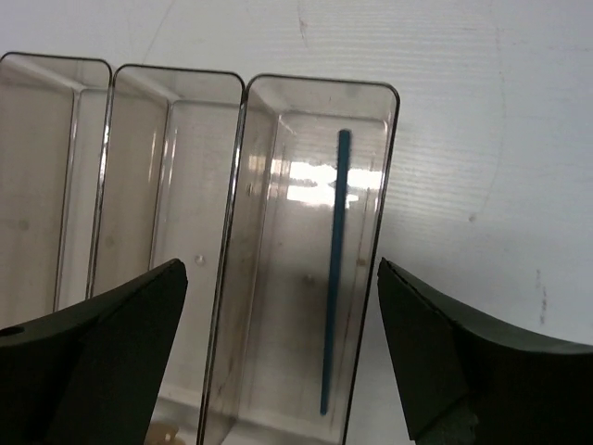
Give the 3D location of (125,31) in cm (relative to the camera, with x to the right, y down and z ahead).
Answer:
(-12.6, -14.5, 26.3)

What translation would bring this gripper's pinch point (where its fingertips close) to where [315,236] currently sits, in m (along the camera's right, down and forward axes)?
(0.019, -0.011, 0.093)

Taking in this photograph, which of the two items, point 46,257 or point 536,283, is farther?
point 46,257

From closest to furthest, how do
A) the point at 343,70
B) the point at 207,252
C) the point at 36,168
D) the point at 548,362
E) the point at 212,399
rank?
1. the point at 548,362
2. the point at 212,399
3. the point at 343,70
4. the point at 207,252
5. the point at 36,168

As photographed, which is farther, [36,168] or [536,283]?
[36,168]

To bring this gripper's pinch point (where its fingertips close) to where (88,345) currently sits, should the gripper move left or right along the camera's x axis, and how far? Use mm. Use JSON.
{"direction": "left", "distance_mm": 40}

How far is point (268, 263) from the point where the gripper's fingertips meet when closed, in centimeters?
10.2

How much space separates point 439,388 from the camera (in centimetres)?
8.6

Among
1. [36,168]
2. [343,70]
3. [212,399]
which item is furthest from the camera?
[36,168]

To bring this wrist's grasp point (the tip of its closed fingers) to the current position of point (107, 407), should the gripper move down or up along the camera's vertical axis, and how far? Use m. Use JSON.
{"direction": "down", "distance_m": 0.028}

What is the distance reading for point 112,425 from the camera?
0.09 meters

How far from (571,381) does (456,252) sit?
0.19 metres

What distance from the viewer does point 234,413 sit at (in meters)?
0.26

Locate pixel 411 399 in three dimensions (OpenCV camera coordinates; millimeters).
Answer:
(34, 50, 106)

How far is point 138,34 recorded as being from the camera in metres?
0.26

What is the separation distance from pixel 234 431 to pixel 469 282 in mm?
195

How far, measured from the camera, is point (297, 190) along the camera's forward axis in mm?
244

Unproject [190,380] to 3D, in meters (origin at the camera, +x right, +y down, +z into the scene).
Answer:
(-0.079, 0.113, 0.266)

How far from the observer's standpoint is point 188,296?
0.26 meters

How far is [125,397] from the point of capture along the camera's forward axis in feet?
0.32

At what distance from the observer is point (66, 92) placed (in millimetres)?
271

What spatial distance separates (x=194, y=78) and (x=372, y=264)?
156 mm

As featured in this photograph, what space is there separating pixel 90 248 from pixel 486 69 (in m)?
0.30

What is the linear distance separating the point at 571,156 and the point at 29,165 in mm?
382

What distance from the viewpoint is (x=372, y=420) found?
9.55 inches

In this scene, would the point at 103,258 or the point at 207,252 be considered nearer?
the point at 103,258

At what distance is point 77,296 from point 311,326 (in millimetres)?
187
